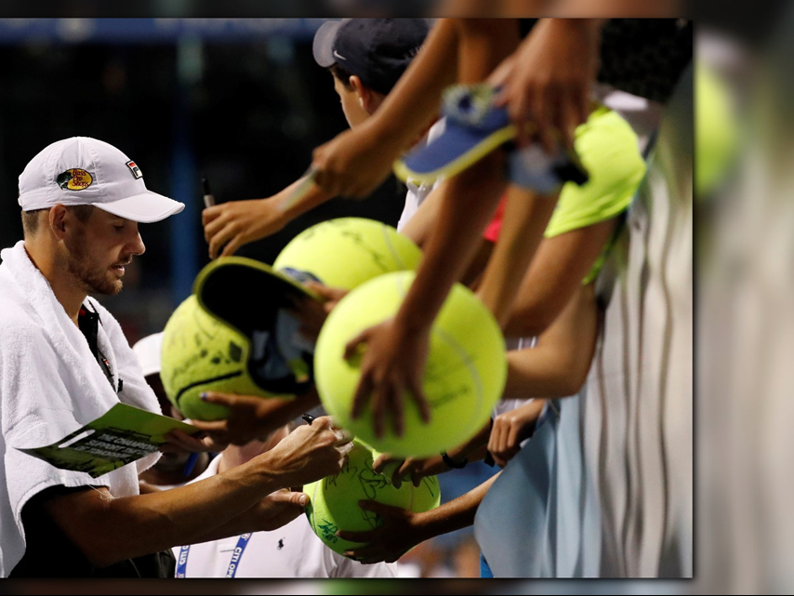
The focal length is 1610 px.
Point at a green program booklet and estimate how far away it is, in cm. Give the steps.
Pixel: (110, 440)
Opposite edges: (20, 451), (194, 428)
Size in the image = sqrt((194 - 20)^2 + (451 - 428)^2) = 176 px
Real size: about 26.4 cm
Distance from the camera = focal length * real size / size in the image = 1610 * 26.4 / 176 = 241.5 cm
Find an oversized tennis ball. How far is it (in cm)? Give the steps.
Pixel: (444, 374)
Opposite edges: (317, 344), (501, 389)
Size in the image = sqrt((501 - 317)^2 + (389 - 344)^2) = 189 px
Real size: about 23.0 cm
Distance from the camera = focal length * real size / size in the image = 1610 * 23.0 / 189 = 195.9 cm
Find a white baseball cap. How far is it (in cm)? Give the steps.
Pixel: (91, 181)
Opposite edges: (26, 166), (182, 205)
Size in the image = sqrt((182 - 26)^2 + (205 - 166)^2) = 161 px
Real size: about 27.2 cm
Distance from the camera = focal length * real size / size in the image = 1610 * 27.2 / 161 = 272.0 cm
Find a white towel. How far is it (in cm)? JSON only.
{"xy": [19, 404], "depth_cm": 263.0}
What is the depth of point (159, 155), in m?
2.831
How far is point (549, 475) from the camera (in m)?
2.710
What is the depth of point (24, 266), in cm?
271.8
